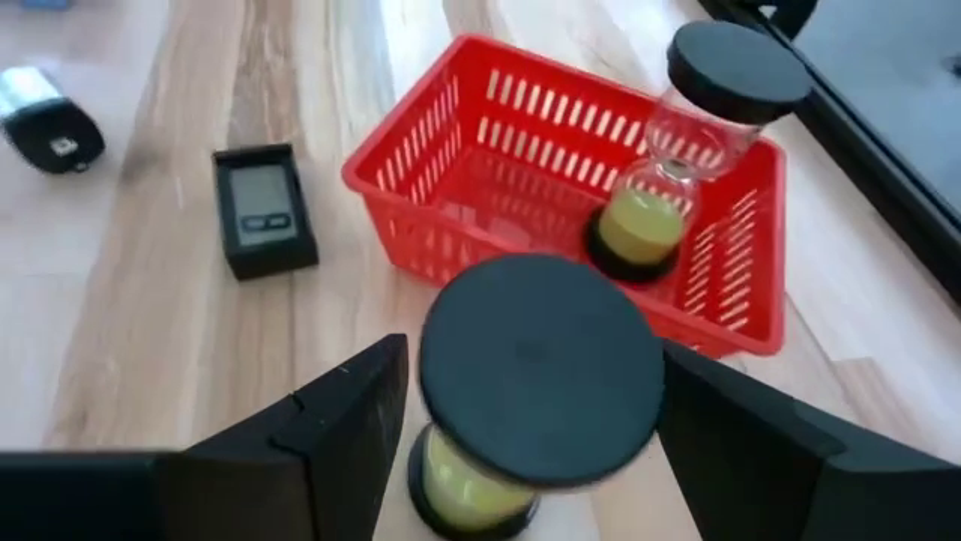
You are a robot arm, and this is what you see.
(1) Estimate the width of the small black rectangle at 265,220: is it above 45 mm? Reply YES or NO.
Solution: NO
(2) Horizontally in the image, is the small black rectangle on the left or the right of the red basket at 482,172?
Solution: left
